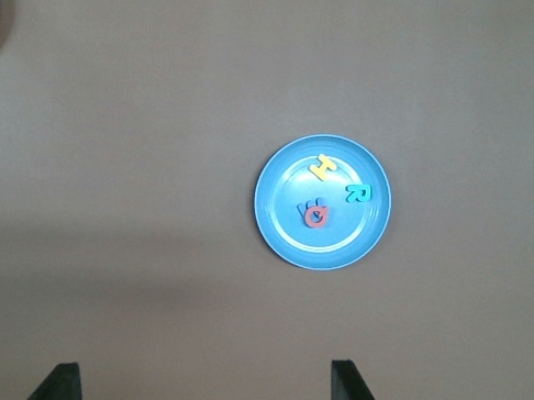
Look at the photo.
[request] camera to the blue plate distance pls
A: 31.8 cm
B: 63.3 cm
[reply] B
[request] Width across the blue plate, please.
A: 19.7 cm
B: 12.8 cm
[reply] A
